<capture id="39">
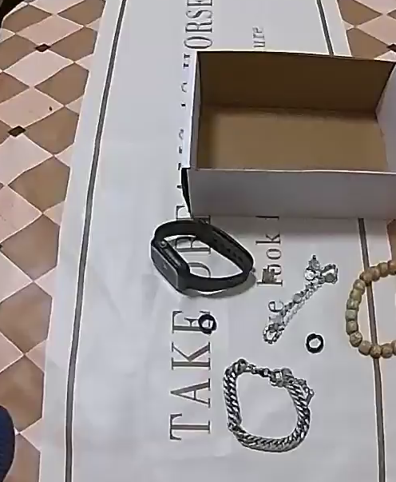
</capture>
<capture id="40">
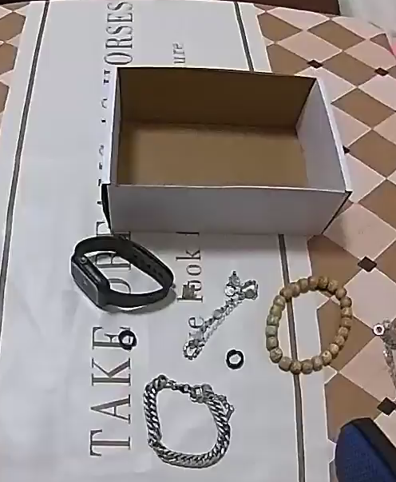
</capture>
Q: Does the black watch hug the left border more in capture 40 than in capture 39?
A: Yes
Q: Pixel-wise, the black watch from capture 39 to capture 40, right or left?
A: Left
